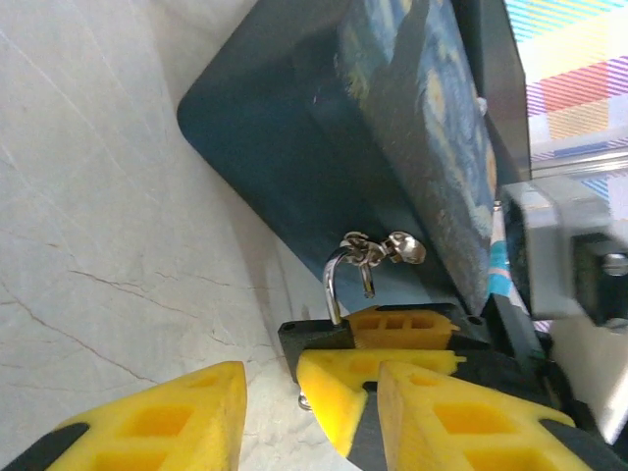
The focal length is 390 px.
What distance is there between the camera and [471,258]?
0.628 feet

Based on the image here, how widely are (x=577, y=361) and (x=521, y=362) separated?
2.0 centimetres

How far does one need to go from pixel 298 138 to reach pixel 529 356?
0.118 meters

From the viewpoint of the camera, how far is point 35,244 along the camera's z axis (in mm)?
106

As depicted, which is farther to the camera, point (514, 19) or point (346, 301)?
point (514, 19)

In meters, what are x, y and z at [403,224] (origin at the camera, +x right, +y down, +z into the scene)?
(0.036, -0.005, 0.145)

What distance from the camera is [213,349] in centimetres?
15.3

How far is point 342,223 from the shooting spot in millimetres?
157

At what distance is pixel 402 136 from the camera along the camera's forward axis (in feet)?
0.433

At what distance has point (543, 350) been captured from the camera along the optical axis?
0.155m

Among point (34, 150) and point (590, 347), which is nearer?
point (34, 150)

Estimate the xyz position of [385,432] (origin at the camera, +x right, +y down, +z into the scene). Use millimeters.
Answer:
(18, 45, 88)

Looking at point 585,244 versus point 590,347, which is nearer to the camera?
point 585,244

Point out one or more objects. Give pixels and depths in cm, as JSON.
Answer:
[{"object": "key", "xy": [381, 249], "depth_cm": 15.7}]

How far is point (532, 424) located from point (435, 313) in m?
0.110

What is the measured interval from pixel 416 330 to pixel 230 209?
0.094 m

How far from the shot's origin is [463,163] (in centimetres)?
19.0

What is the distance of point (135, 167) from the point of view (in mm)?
132
